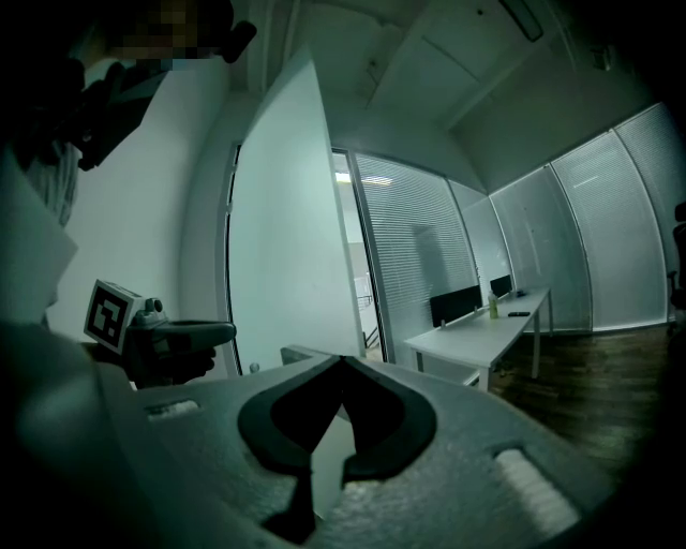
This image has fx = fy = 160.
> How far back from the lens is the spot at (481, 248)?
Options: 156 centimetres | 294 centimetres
156 centimetres
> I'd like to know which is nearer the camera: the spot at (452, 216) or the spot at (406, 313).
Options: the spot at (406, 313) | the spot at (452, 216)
the spot at (406, 313)
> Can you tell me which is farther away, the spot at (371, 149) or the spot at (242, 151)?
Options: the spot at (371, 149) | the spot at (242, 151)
the spot at (371, 149)
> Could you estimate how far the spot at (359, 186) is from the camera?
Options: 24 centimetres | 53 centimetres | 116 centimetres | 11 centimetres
116 centimetres
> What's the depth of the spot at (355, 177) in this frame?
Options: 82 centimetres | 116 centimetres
116 centimetres
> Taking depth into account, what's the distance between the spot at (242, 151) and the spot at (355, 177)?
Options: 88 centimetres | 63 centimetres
88 centimetres
